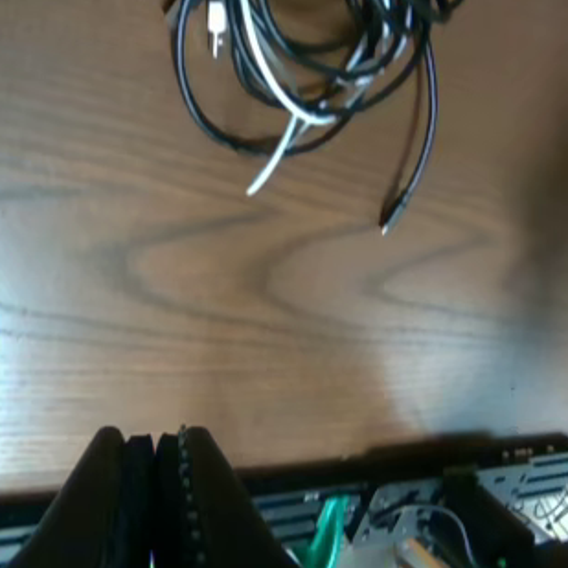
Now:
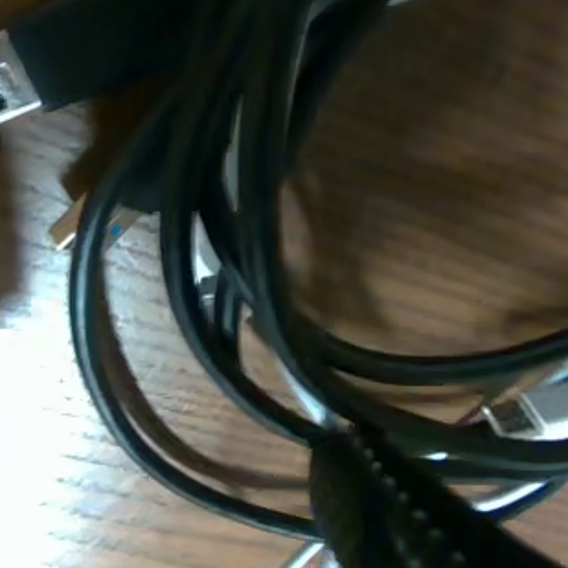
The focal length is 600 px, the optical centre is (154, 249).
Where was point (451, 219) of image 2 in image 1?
out of view
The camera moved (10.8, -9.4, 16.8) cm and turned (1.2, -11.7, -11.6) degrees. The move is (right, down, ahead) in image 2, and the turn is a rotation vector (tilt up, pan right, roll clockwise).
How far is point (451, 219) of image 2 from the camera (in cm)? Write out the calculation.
In image 1: out of view, so can't triangulate
Depth ≈ 11.2 cm
